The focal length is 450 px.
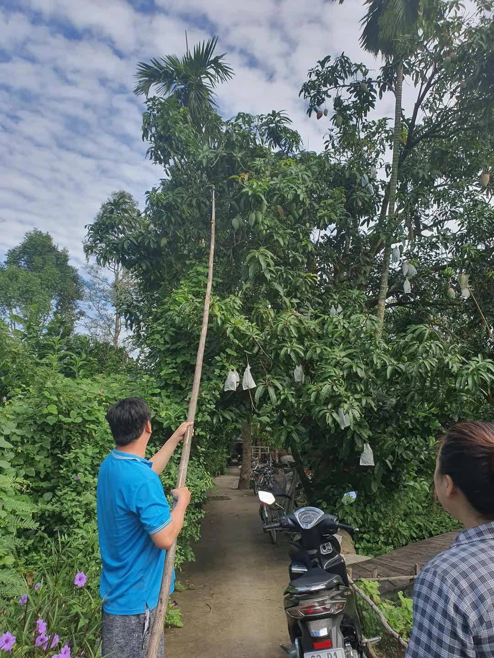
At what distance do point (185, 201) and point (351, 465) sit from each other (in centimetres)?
358

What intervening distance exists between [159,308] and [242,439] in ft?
25.4

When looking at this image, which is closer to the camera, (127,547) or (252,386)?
(127,547)

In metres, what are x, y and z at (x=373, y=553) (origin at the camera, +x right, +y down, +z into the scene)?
(1.39, 2.47, 4.96)

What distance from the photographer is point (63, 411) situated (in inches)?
125

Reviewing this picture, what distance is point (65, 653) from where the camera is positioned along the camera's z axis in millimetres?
1644

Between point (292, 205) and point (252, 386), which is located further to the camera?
point (292, 205)

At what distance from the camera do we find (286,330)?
4.18 metres

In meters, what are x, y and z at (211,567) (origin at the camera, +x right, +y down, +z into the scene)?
(-0.41, 2.71, 5.12)

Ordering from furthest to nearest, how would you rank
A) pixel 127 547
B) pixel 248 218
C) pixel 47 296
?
pixel 47 296 → pixel 248 218 → pixel 127 547

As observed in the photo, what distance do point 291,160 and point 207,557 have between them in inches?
195

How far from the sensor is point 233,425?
4.26 m

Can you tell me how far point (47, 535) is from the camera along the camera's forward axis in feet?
10.0

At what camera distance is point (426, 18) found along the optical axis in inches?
220

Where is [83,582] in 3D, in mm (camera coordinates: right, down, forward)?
(-768, 1196, 2127)

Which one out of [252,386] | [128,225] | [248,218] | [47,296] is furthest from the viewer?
[47,296]

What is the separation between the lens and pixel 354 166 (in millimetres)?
6090

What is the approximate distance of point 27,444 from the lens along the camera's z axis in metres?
3.06

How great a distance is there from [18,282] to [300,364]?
59.5ft

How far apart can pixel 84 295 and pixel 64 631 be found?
62.9 ft

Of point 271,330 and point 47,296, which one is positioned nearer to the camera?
point 271,330

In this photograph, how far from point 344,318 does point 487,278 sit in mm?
1897

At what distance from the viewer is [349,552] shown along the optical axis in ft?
14.3
